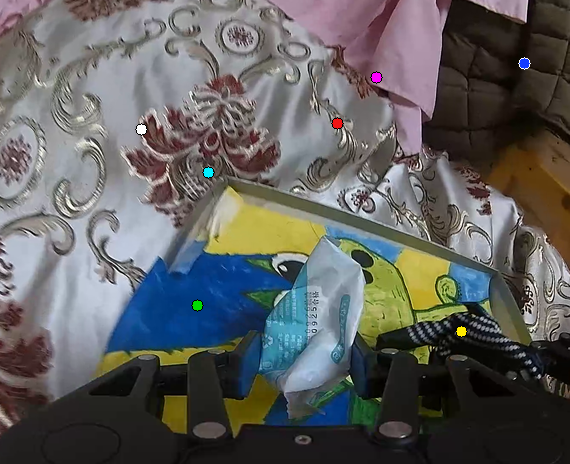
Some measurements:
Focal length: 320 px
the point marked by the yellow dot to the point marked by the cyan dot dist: 27.5 cm
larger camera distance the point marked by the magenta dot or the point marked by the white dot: the point marked by the magenta dot
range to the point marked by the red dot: 37.2 cm
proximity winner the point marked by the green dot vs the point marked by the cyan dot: the point marked by the green dot
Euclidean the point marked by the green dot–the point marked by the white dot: 18.6 cm
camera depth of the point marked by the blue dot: 39.7 cm
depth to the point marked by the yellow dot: 15.9 cm
